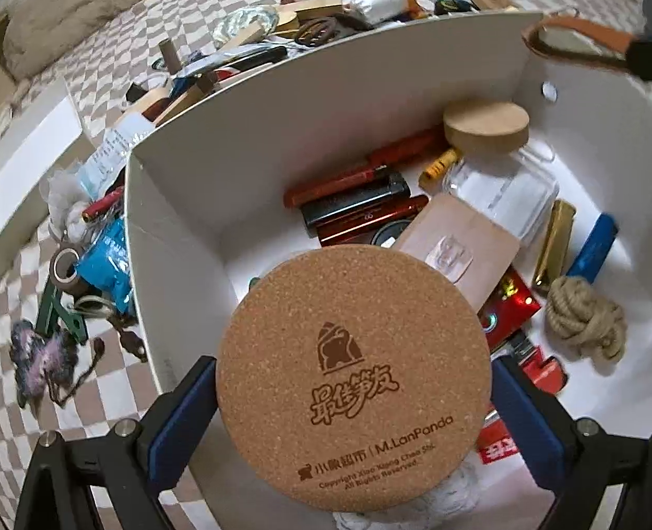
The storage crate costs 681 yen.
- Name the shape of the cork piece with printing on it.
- Round
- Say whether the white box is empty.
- No, it isn't
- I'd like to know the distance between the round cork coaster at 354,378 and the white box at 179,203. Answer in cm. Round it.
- I'd say 15 centimeters.
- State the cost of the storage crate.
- 681 yen
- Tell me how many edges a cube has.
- 12 edges
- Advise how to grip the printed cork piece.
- Hold it by opposite edges with gentle, even pressure so the cork doesn't crumble or dent.
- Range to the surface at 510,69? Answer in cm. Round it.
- It's roughly 19 centimeters from the lens.
